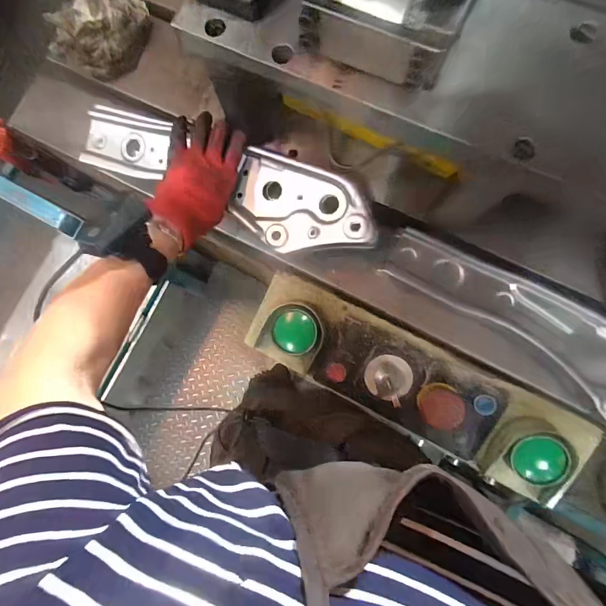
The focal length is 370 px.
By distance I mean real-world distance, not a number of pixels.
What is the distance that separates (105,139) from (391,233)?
0.447 m

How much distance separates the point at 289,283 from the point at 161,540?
0.438 meters

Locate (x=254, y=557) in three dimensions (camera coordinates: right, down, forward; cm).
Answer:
(-2.6, 13.2, 19.4)

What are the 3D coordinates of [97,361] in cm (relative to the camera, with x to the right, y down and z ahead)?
(-18.5, 5.2, 31.9)

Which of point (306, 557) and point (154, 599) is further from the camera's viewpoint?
point (306, 557)

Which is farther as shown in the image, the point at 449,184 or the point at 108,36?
the point at 108,36

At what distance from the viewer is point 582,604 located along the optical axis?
0.223 metres

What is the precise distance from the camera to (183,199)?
0.401 metres

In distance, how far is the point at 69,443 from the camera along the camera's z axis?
0.218 m

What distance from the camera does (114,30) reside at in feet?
1.892

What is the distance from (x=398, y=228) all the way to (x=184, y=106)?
42.3cm

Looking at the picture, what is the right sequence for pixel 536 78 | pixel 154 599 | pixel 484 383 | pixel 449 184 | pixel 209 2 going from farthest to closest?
pixel 484 383 → pixel 449 184 → pixel 536 78 → pixel 209 2 → pixel 154 599

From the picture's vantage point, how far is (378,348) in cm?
58.1

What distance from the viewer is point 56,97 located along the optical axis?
66.1cm

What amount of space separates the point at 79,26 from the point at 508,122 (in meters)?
0.652

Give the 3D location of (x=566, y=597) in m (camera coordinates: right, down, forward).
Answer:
(0.145, 0.163, 0.225)

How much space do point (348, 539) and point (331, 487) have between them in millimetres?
50

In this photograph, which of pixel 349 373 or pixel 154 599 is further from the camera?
pixel 349 373

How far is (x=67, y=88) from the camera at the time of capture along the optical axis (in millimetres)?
671

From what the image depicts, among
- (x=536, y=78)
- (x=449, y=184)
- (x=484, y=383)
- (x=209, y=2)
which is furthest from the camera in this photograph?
(x=484, y=383)

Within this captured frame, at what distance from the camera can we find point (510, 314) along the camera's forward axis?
1.782ft

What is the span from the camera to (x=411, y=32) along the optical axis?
303mm

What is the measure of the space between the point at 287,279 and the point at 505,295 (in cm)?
30.8
